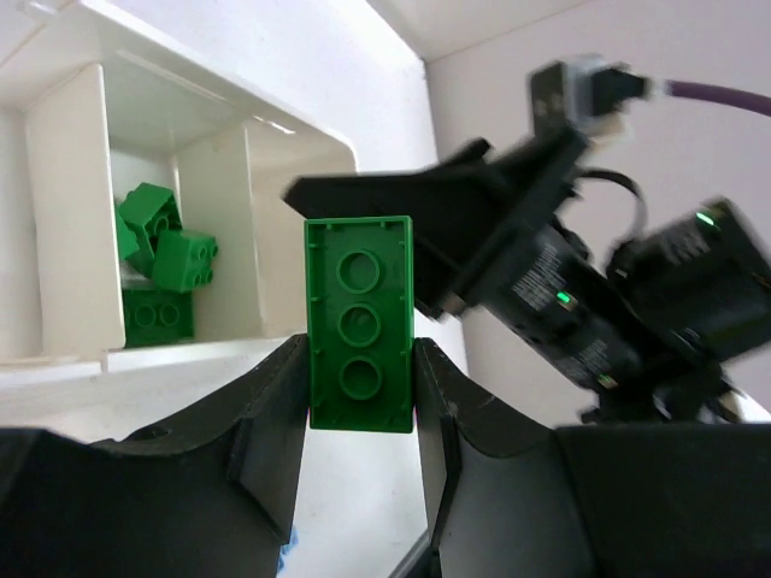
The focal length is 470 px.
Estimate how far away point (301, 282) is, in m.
0.356
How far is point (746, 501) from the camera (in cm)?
3.1
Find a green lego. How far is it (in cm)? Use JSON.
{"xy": [357, 258], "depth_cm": 14.0}
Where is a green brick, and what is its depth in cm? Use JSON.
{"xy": [157, 316], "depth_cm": 26.7}
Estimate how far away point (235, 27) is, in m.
0.385
